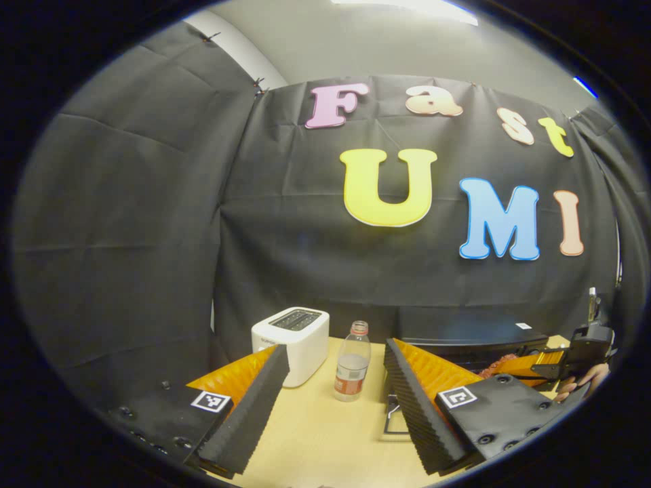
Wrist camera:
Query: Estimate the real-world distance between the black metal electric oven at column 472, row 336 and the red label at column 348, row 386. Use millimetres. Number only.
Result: 283
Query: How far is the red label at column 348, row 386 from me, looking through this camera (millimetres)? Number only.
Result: 362
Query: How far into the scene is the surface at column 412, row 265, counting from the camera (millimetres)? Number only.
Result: 681
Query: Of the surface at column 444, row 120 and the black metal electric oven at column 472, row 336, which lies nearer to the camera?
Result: black metal electric oven at column 472, row 336
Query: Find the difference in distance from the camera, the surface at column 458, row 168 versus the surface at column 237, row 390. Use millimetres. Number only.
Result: 570
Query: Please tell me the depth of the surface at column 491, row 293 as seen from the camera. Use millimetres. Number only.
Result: 588
